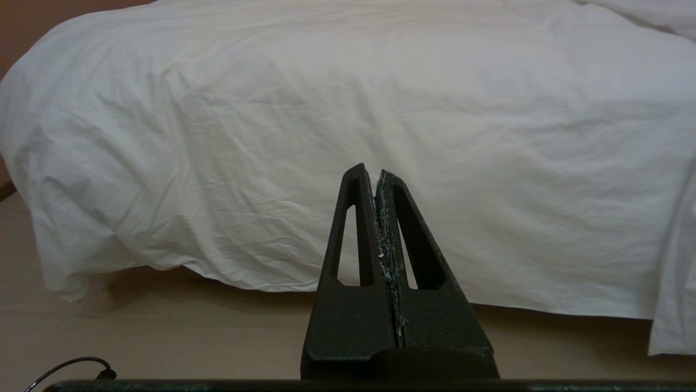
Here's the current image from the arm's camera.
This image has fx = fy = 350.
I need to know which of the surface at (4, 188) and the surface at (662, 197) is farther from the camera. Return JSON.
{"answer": "surface at (4, 188)"}
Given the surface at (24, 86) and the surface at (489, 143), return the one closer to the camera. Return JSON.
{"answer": "surface at (489, 143)"}
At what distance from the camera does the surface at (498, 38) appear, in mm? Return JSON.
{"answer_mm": 589}
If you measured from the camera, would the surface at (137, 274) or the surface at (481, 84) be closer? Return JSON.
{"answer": "surface at (481, 84)"}
